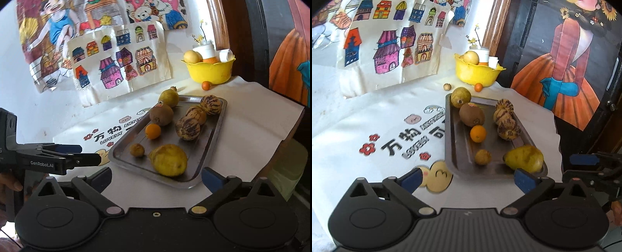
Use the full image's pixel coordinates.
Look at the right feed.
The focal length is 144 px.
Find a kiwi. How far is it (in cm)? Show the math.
Position in the image: (472, 114)
Opposite edges: (460, 117), (483, 111)
Span in the image = sqrt((483 - 460)^2 + (117 - 111)^2) = 24 px
Actual span ≈ 5.3 cm
Distance = focal length * actual span / span in the image = 144 * 5.3 / 24 = 31.8 cm
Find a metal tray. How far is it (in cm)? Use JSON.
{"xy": [459, 153], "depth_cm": 25.5}
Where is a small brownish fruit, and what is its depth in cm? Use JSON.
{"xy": [482, 157], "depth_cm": 23.4}
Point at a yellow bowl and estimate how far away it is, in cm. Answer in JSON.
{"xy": [477, 75], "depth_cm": 49.1}
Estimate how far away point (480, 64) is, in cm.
49.8
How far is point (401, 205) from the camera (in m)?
0.060
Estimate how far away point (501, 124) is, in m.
0.306
